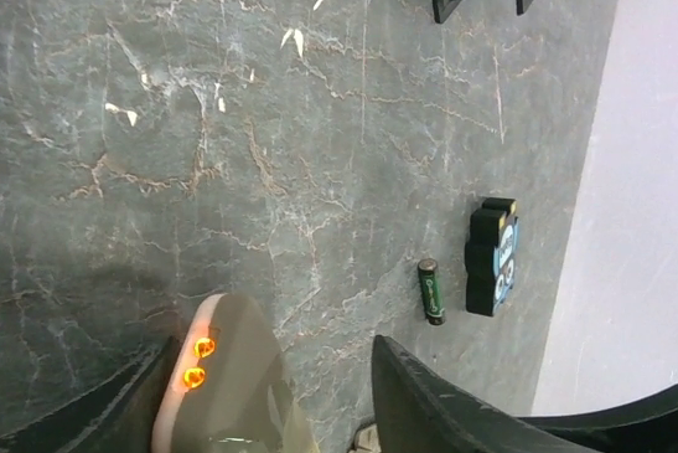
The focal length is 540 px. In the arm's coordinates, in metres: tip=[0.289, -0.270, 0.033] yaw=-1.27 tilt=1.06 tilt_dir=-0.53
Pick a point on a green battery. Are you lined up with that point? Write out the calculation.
Green battery: at (429, 267)
Going straight down, the gripper lands at: (275, 351)
Error right in the image ≈ 0.154 m
Error up in the image ≈ -0.007 m (measured parallel to the ground, though from here the point appears above the landing spot)
Image right, in the arm's axes = (cos(yaw), sin(yaw)) = (cos(-1.27), sin(-1.27)) = (0.296, -0.955)
Image up, in the arm's axes = (-sin(yaw), cos(yaw)) = (0.955, 0.296)
Move = error right * image right + error up * image up = 0.154 * (0.296, -0.955) + (-0.007) * (0.955, 0.296) = (0.039, -0.149) m
Goal = tip + move = (0.289, -0.270) + (0.039, -0.149) = (0.328, -0.419) m
Length of the move = sqrt(0.039^2 + (-0.149)^2) = 0.154 m
Lined up (within 0.02 m)? 0.154 >= 0.02, so no
